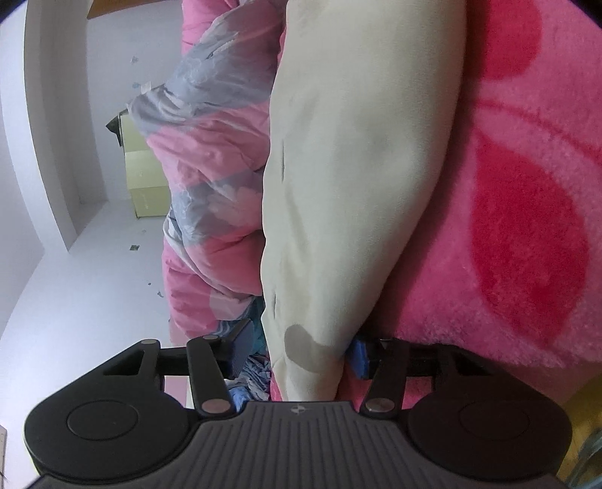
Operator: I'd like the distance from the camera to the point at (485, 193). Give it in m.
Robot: 0.063
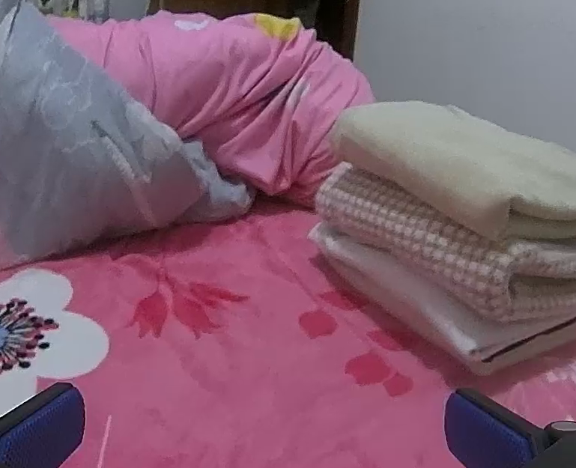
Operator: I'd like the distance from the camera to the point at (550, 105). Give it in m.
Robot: 1.340
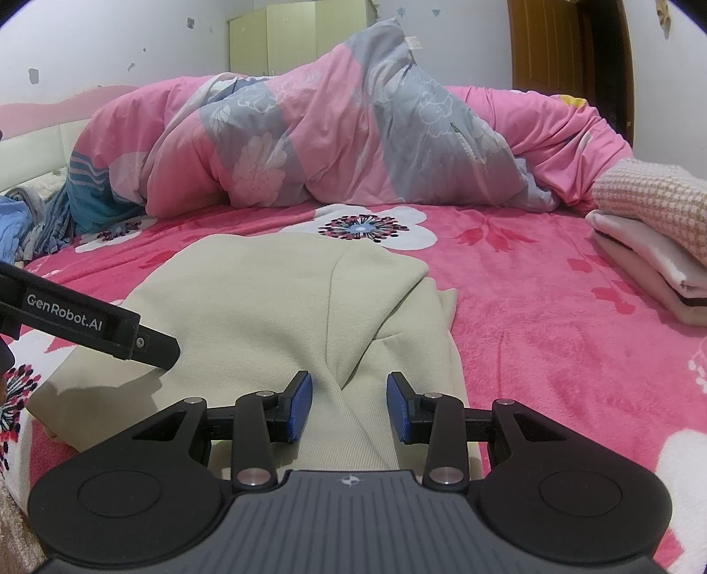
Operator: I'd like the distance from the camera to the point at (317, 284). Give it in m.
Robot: 0.218
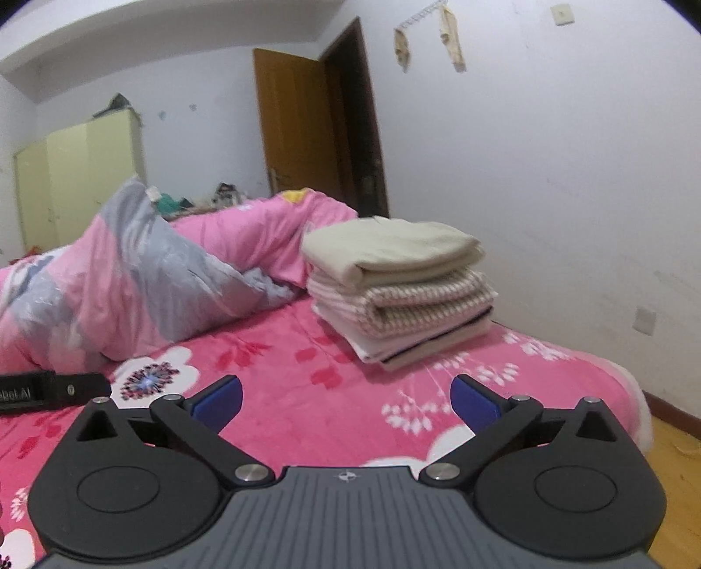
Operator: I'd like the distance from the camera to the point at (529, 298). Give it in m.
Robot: 1.242
